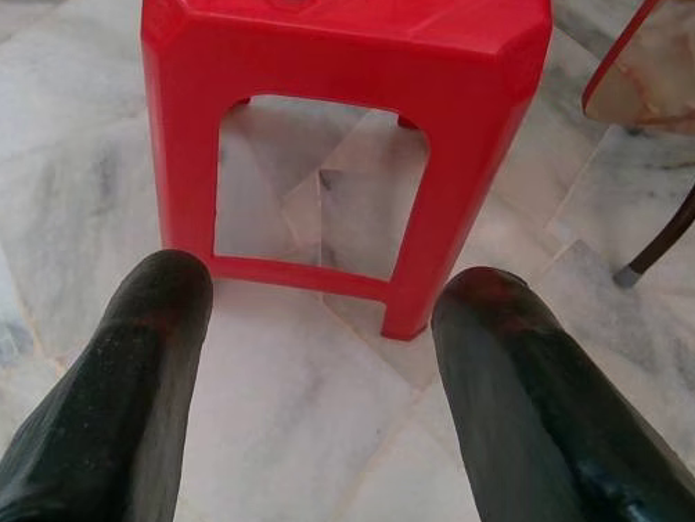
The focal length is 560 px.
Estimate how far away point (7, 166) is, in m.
0.825
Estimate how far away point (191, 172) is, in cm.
48.8
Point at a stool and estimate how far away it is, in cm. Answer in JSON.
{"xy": [346, 39], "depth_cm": 34.2}
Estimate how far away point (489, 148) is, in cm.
41.2
